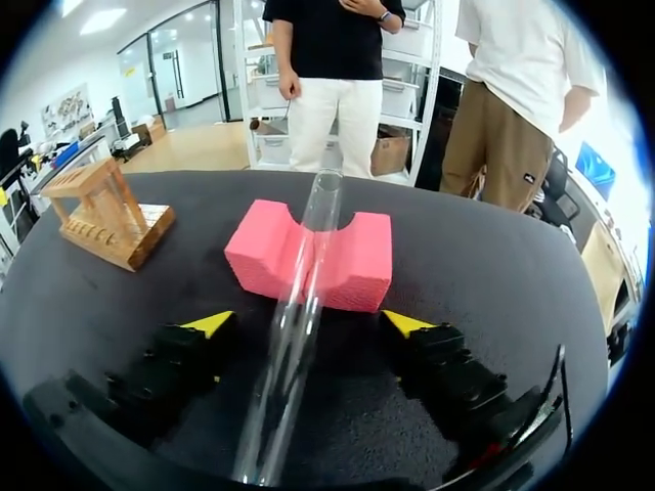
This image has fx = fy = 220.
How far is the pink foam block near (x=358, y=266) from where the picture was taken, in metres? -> The depth of the pink foam block near (x=358, y=266) is 0.093 m.
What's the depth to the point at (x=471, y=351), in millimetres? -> Along the camera's viewing axis, the point at (x=471, y=351) is 92 mm out.
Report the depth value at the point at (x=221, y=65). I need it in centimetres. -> Along the camera's viewing axis, the point at (x=221, y=65) is 226.9 cm out.
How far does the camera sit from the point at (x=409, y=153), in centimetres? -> The point at (x=409, y=153) is at a depth of 134.4 cm.
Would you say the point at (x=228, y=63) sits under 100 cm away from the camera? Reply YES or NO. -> NO.
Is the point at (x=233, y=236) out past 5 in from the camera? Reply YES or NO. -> NO.
